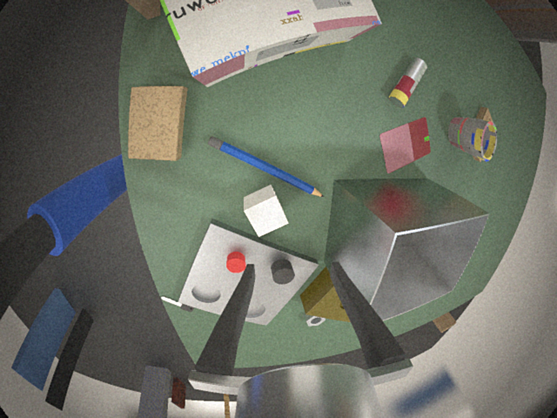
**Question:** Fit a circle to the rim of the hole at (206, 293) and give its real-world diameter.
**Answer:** 1.6 inches

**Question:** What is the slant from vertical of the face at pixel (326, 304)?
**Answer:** 90 deg

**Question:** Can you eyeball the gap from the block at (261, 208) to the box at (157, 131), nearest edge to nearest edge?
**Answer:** 3.2 inches

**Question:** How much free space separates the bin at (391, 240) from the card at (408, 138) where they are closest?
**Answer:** 0.3 inches

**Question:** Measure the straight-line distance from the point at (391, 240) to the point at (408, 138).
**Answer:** 6.6 inches

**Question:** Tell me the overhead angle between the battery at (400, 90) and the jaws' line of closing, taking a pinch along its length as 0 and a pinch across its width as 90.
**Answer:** 56 deg

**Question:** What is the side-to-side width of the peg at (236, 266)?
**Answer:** 0.9 inches

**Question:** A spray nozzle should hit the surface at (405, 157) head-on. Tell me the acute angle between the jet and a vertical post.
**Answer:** 0 deg

